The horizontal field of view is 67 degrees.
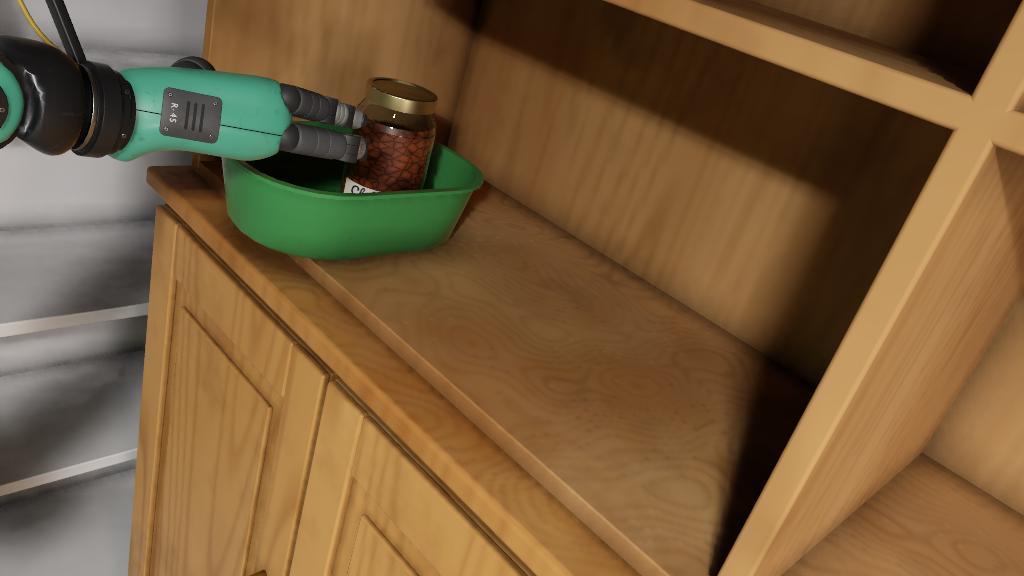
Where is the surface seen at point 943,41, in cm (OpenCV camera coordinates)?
(40.8, -23.3, 73.7)

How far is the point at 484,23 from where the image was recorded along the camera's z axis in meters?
1.149

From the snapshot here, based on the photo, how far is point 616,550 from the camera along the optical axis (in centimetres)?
57.4

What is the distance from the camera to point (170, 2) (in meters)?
1.245

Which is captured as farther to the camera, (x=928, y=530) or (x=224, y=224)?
(x=224, y=224)

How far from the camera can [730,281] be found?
925 mm

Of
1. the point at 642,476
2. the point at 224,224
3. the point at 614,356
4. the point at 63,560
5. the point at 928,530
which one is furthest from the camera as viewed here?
the point at 63,560

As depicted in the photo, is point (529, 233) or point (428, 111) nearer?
point (428, 111)

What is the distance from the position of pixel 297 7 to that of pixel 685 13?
629 mm

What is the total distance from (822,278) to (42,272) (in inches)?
42.71

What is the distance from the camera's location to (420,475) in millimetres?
662

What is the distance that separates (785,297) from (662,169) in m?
0.219

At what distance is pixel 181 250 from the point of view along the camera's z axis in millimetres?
936

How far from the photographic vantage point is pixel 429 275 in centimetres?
85.7

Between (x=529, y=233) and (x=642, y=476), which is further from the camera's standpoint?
(x=529, y=233)

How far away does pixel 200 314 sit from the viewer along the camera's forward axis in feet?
3.096

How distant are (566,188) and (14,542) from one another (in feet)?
3.919

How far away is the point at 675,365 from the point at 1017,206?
0.387 meters

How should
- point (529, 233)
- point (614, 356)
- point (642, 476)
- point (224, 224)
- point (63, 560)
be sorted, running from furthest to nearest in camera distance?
point (63, 560)
point (529, 233)
point (224, 224)
point (614, 356)
point (642, 476)

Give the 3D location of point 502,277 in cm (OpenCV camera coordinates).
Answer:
(-1.1, -1.2, 90.3)

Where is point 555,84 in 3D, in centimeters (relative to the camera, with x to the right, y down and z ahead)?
(6.0, -27.9, 107.1)

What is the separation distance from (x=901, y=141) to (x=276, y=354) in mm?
667

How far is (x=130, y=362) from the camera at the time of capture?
1475 mm
